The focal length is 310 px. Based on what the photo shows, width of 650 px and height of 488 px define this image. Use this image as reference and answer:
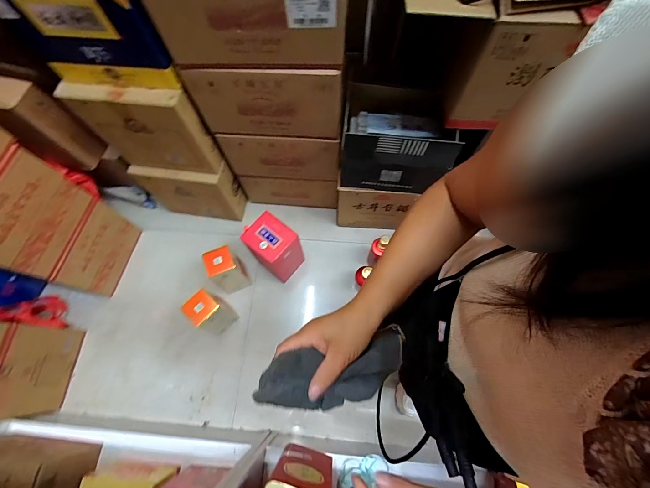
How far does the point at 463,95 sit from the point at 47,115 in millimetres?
1240

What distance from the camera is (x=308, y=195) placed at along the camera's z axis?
1338 millimetres

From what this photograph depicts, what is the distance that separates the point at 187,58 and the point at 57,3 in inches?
9.75

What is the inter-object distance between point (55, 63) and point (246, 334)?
1.058 metres

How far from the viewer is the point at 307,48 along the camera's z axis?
70.3 centimetres

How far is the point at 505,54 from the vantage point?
0.645m

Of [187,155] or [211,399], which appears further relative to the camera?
[211,399]

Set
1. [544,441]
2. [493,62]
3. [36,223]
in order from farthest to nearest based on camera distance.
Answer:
[36,223] > [493,62] > [544,441]

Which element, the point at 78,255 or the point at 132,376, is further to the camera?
the point at 132,376

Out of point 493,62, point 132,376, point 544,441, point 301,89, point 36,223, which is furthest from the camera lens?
point 132,376

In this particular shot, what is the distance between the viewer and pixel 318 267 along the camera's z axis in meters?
1.381

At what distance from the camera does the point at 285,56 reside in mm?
721

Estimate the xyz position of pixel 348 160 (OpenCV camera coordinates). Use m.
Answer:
(0.071, -0.251, 0.937)

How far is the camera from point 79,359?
1.306 meters

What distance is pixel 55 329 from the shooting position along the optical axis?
119.7 centimetres

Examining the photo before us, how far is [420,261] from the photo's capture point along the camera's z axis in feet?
1.187

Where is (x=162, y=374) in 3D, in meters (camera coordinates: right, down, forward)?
(-0.646, 0.516, 1.234)

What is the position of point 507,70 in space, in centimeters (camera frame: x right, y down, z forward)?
(40.0, -37.9, 68.2)

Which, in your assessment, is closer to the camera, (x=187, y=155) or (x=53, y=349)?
(x=187, y=155)

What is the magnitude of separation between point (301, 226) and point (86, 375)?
1089 millimetres

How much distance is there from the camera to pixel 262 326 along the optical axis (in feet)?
4.402

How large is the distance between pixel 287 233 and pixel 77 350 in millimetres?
983

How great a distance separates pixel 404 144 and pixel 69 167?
126.7cm
